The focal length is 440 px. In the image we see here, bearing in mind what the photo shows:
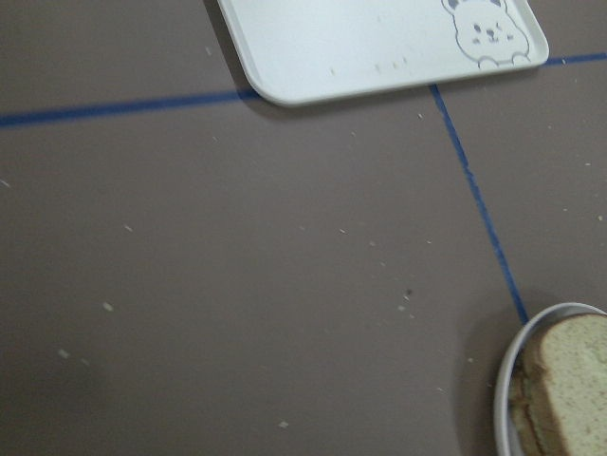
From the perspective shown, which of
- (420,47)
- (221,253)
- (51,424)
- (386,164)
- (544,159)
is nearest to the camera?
(51,424)

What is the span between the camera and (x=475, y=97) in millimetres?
447

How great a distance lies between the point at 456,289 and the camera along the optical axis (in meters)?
0.377

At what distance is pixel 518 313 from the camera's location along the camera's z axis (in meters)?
0.396

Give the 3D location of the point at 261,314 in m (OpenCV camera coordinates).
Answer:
(-0.030, 0.058, 0.306)

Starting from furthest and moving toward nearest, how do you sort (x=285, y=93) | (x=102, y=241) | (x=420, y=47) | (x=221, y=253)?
(x=420, y=47) → (x=285, y=93) → (x=221, y=253) → (x=102, y=241)

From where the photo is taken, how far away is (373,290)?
34.5 cm

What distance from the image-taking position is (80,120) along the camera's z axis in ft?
0.966

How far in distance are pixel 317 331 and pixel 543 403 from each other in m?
0.174

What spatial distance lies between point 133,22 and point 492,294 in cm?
36.8

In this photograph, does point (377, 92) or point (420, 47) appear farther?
point (420, 47)

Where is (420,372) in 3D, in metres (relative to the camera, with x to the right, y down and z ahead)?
(0.091, 0.110, 0.343)

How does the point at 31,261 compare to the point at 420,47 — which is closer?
the point at 31,261

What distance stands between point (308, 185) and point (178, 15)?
0.167 meters

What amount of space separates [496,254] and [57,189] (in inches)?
14.09

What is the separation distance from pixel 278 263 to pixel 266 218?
3.5 centimetres

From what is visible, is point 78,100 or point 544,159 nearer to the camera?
point 78,100

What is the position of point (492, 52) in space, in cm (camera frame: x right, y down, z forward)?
(20.3, -19.1, 47.3)

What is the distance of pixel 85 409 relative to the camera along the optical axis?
0.832 feet

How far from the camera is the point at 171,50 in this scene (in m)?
0.334

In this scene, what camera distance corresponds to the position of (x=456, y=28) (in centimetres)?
46.2

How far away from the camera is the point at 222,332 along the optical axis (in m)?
0.294

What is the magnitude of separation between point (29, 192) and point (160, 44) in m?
0.145
